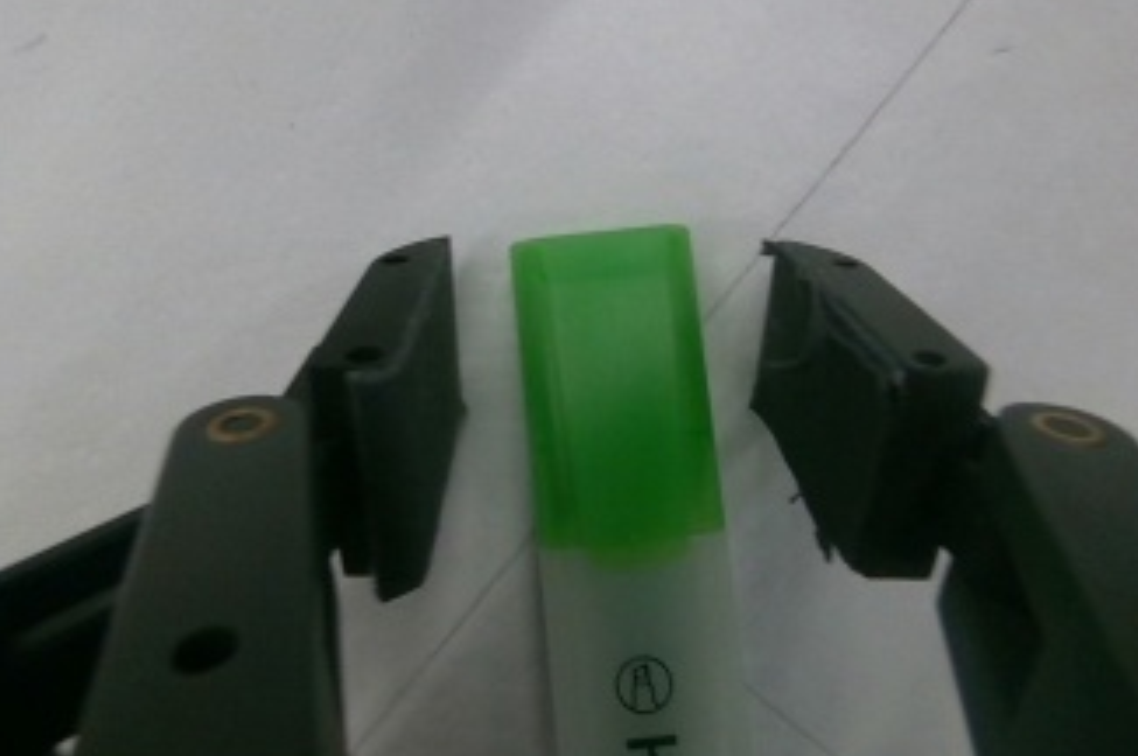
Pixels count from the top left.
gripper opening for the green cap at (604, 285): 22 millimeters
the green cap at (604, 285) max extent: 41 millimeters
Euclidean distance the green-capped highlighter at (635, 554) to the green cap at (604, 285): 34 millimeters
